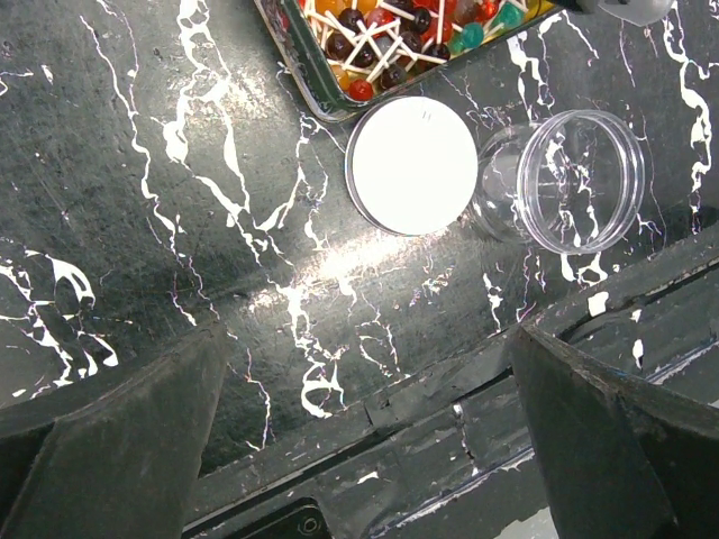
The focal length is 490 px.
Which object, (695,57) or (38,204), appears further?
(695,57)

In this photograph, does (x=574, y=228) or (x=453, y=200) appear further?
(x=574, y=228)

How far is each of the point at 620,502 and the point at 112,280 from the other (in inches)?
9.92

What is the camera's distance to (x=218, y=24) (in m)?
0.257

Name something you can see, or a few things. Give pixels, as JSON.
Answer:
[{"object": "clear jar", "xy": [579, 180]}]

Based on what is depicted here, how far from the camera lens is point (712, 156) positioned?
0.380 m

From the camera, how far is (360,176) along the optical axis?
11.09 inches

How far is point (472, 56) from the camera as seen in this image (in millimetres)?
294

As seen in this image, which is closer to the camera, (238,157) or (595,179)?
(238,157)

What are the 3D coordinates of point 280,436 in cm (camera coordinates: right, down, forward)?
(-4.9, 10.3, 30.1)

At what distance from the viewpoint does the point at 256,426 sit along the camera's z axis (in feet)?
0.969

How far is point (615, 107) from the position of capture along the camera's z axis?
343 millimetres

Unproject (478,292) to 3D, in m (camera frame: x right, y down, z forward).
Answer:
(0.081, 0.016, 0.330)

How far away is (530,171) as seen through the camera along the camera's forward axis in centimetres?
25.9

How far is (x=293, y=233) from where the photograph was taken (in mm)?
285

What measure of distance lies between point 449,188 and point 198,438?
0.219 meters

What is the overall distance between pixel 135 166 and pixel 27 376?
0.122 meters

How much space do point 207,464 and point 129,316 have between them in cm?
10.0
